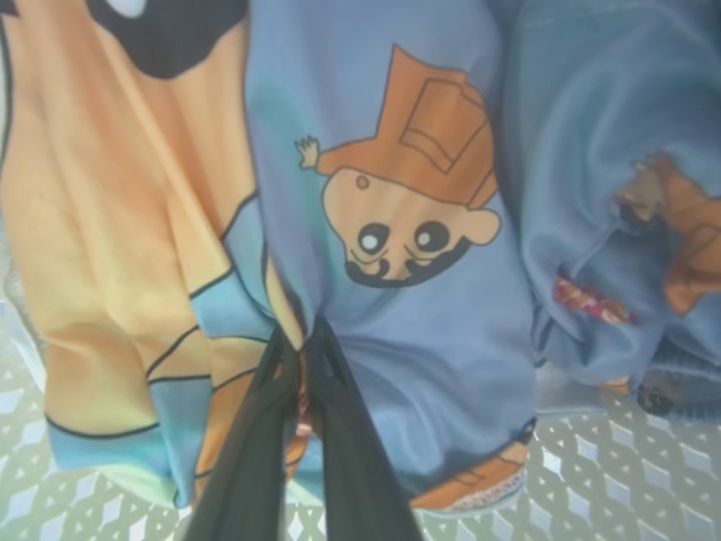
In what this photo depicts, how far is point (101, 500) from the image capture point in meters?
0.126

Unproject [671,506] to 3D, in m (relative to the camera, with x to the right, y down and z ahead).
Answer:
(0.091, 0.069, 0.116)

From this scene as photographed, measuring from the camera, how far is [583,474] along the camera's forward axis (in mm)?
135

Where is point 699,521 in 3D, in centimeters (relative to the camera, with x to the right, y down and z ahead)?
(9.4, 7.0, 11.0)

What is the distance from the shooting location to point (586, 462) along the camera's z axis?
0.451ft

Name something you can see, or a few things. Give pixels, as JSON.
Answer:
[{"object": "soft light-blue clothes", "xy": [404, 225]}]

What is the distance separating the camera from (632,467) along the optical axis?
5.09 inches

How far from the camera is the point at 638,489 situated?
0.406 ft

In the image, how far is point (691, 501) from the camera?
0.115 m

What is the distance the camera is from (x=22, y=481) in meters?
0.105

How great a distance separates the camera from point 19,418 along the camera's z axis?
4.36 inches
